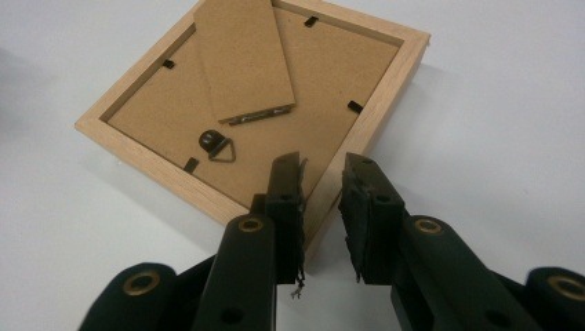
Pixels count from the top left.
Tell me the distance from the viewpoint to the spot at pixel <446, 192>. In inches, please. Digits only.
5
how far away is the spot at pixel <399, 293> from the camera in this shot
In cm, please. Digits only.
7
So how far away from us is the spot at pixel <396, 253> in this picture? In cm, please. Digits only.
7
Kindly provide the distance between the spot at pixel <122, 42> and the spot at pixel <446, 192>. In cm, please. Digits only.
22
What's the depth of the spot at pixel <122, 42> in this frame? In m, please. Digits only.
0.20
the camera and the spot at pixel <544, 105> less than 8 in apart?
yes
